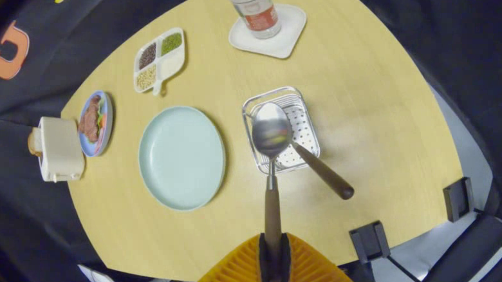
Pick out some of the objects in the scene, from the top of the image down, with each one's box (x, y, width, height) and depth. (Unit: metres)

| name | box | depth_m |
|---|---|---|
| white divided dish | [228, 3, 79, 56] | 0.328 |
| white divided dish | [133, 28, 52, 67] | 0.373 |
| silver metal basket | [242, 86, 79, 88] | 0.319 |
| light blue plate | [138, 106, 87, 105] | 0.356 |

